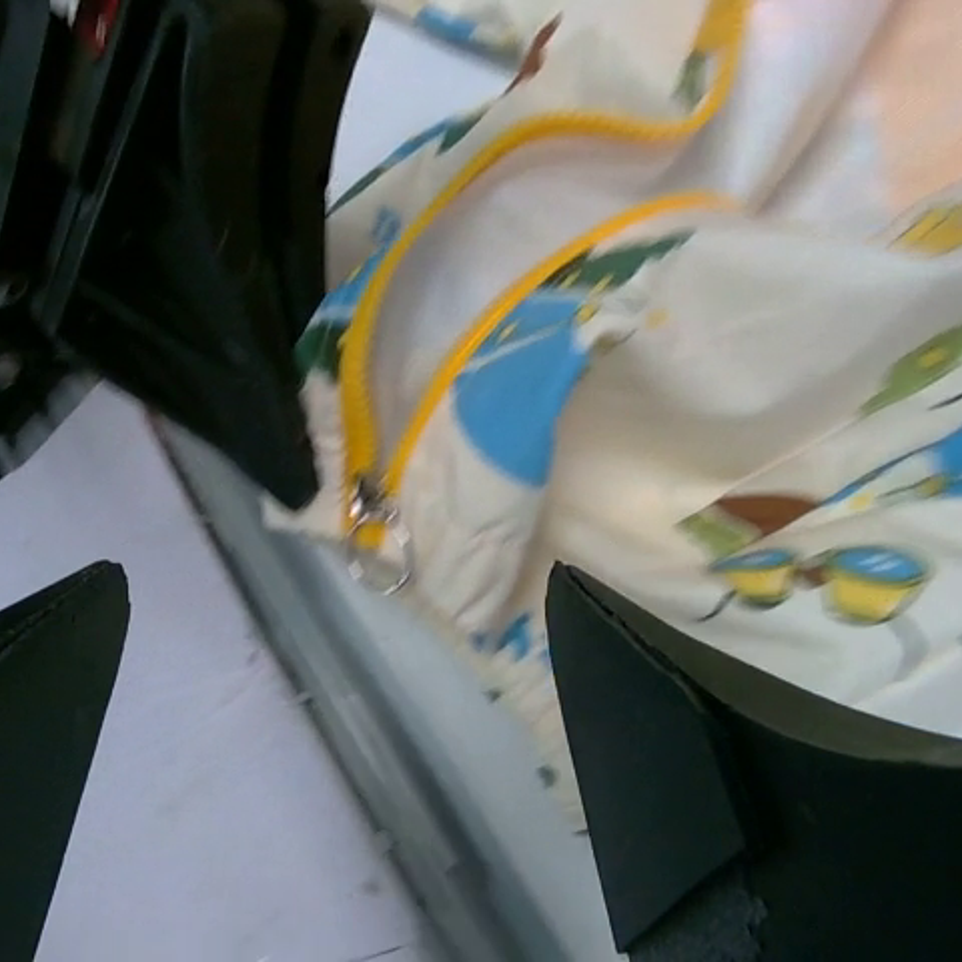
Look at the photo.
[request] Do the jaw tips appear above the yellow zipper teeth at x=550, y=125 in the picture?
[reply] no
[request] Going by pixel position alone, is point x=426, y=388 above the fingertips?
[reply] yes
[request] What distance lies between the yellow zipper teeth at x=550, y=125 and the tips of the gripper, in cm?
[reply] 12.1
